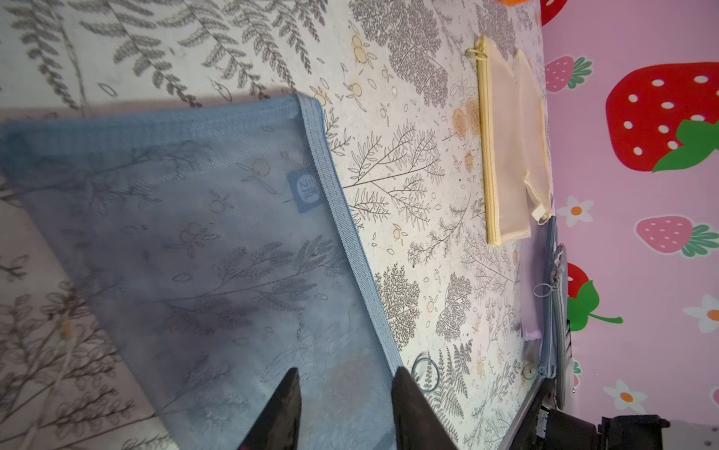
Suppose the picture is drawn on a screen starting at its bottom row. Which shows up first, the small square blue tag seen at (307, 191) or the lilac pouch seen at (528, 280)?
the lilac pouch
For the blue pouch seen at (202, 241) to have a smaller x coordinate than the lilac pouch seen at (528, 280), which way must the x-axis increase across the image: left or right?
right
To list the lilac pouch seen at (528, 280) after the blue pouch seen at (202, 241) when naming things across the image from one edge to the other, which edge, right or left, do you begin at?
left
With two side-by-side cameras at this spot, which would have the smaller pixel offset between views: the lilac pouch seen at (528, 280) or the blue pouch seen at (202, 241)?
the lilac pouch
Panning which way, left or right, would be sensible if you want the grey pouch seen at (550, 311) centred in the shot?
right
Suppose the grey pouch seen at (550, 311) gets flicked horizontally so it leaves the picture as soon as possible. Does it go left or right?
right
